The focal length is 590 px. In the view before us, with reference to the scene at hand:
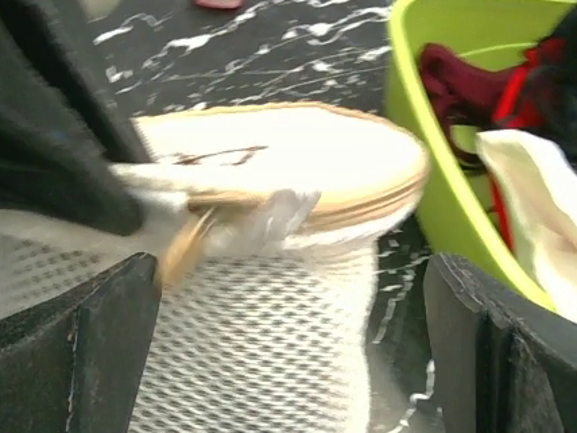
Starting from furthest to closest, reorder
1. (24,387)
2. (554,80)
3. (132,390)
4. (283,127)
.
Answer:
(554,80)
(283,127)
(132,390)
(24,387)

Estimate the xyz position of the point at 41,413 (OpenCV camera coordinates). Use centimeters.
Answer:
(-3.6, 2.8, 8.7)

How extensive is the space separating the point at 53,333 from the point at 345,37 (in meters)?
0.430

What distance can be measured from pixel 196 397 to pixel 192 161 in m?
0.076

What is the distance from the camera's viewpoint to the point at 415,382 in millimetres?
311

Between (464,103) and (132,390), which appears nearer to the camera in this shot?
(132,390)

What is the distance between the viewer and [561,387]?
71 millimetres

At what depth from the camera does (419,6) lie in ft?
1.299

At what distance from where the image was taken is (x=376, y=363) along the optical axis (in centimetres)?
31.3

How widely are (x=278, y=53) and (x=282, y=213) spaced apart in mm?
325

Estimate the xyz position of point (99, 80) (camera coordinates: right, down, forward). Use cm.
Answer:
(-4.2, -3.0, 13.1)

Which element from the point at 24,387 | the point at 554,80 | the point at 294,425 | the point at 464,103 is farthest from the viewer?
the point at 464,103

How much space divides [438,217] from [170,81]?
0.208 meters

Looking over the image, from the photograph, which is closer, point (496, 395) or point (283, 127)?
point (496, 395)

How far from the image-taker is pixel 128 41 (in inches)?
16.64

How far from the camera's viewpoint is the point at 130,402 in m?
0.130

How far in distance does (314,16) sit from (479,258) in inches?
11.25

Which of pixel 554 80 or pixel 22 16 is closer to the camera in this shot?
pixel 22 16

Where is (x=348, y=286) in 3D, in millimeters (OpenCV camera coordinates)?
(18, 21, 176)

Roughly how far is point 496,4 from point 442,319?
14.27 inches

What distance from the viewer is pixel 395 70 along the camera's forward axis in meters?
0.352

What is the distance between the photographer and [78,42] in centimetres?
12.3

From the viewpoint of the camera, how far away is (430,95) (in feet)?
1.367
